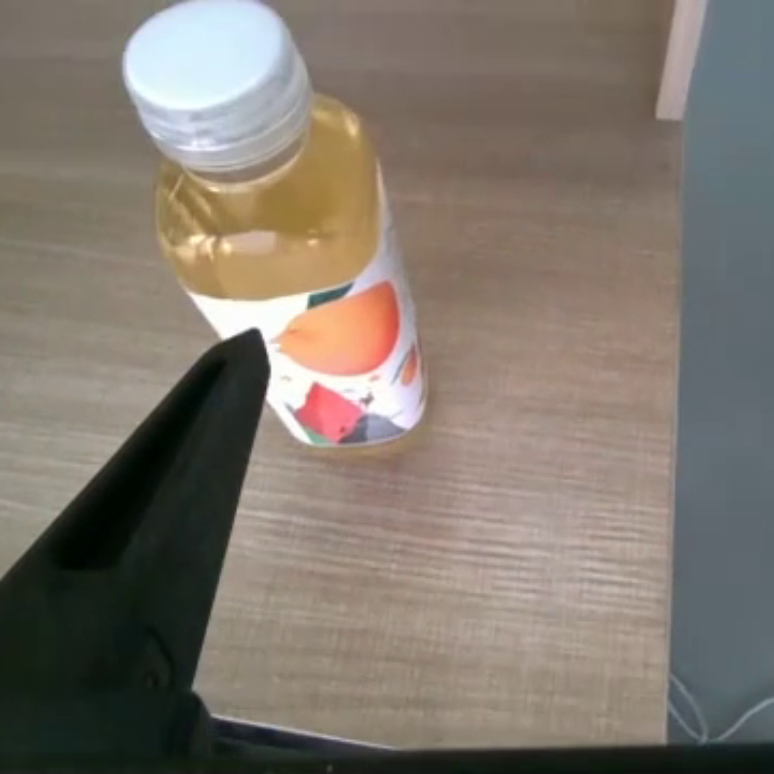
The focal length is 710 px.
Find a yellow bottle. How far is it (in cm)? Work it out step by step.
Pixel: (274, 216)
Opposite edges: (163, 253), (384, 198)
Span in the image = √((384 − 163)² + (253 − 198)²) = 228 px
True span ≈ 6.1 cm
Distance = focal length × true span ÷ span in the image = 710 × 6.1 ÷ 228 = 19.0 cm
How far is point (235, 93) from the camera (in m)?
0.157
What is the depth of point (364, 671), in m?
0.262
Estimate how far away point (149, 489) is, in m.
0.085
